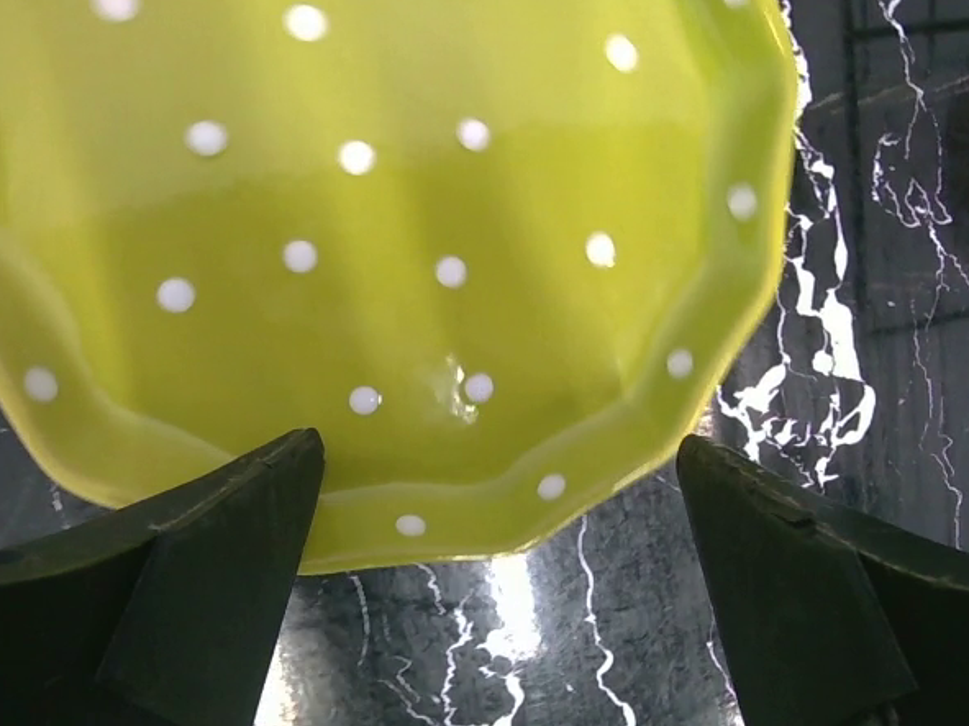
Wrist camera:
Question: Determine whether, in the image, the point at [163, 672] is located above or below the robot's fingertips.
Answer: below

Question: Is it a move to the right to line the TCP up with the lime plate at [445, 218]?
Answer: no

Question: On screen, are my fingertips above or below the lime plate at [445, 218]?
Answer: below

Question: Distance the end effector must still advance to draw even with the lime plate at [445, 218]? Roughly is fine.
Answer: about 5 centimetres

